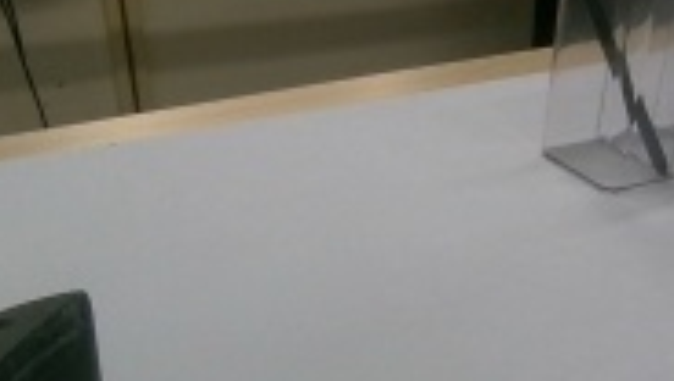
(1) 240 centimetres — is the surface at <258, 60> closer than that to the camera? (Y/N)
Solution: Y
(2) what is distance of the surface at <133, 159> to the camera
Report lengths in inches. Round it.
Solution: 17
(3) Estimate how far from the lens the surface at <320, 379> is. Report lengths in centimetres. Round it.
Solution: 26
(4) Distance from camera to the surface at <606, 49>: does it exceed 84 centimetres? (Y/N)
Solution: N
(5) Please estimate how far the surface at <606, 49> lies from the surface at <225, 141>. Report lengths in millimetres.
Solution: 205
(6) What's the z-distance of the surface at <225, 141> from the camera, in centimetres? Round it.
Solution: 45
